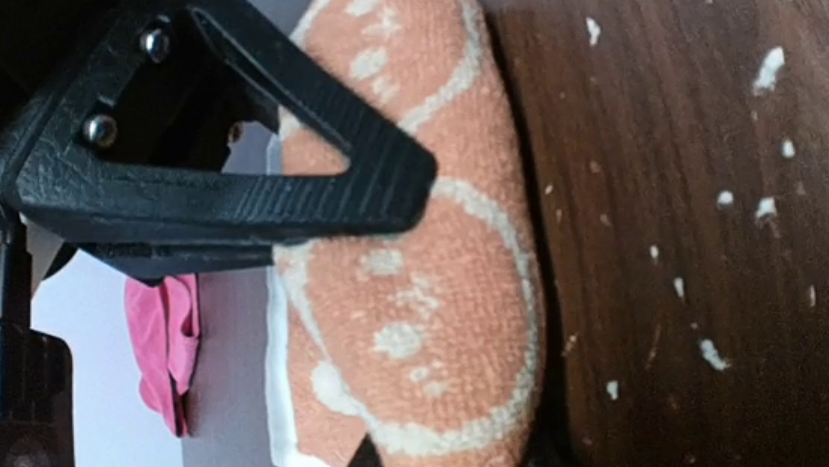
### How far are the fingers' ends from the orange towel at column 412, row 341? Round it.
That's about 3 cm.

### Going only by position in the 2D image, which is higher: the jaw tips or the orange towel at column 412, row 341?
The orange towel at column 412, row 341 is higher in the 2D image.

